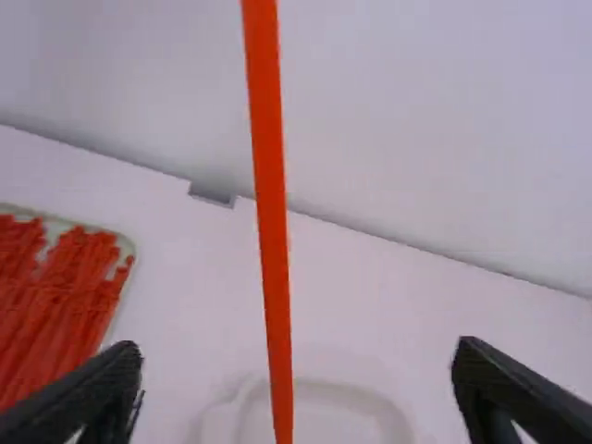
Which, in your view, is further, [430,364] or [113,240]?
[430,364]

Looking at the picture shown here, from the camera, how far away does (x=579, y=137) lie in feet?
1.595

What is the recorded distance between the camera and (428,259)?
2.011 feet

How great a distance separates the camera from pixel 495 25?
1.287 feet

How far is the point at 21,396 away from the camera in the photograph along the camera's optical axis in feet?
0.920

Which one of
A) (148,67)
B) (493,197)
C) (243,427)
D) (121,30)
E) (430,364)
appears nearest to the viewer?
(243,427)

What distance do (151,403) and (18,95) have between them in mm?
406

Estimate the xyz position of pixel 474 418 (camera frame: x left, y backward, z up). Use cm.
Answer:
(-4.2, -8.4, -4.5)

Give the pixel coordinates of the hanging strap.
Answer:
(270, 232)

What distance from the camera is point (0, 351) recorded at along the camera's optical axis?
29.2cm

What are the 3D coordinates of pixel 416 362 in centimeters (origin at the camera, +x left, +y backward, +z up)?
(-15.3, -46.3, -17.4)

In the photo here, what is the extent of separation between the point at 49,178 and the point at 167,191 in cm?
13.5

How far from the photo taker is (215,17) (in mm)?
384

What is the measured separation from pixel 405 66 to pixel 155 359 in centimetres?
41.7

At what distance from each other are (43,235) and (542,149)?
631 millimetres

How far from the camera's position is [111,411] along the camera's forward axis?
82 millimetres

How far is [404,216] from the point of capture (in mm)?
594

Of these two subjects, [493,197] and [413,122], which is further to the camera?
[493,197]
